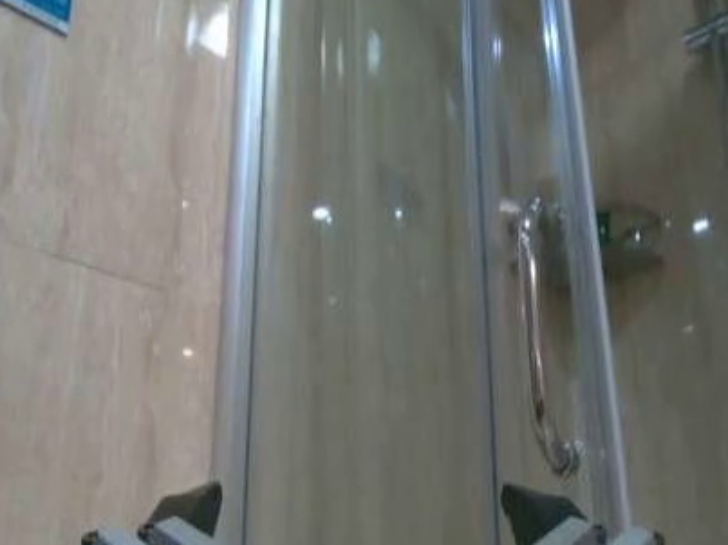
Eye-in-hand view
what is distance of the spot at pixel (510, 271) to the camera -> ~49 cm
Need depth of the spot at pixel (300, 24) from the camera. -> ~88 cm
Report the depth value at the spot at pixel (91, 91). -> ~71 cm
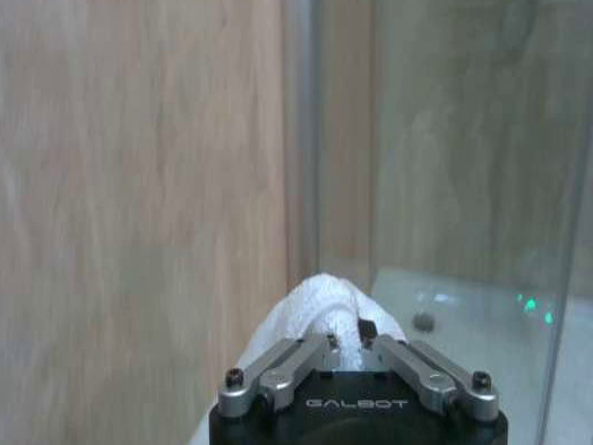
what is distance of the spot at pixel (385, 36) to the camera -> ~48 cm
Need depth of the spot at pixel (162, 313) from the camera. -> ~34 cm
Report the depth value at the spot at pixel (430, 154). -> ~49 cm
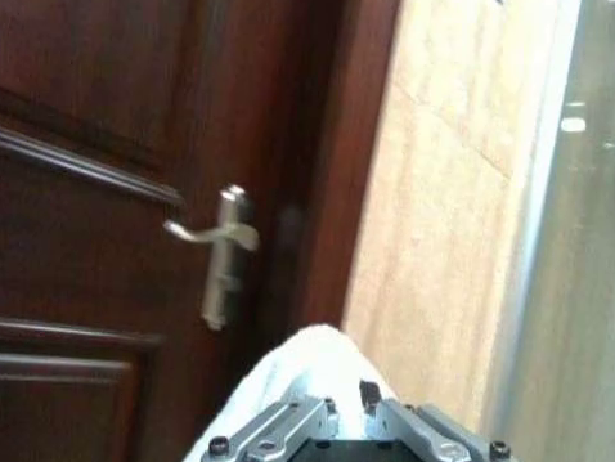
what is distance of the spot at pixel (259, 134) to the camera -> ~60 cm
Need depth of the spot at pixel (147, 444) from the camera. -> ~53 cm
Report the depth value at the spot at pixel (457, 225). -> ~75 cm
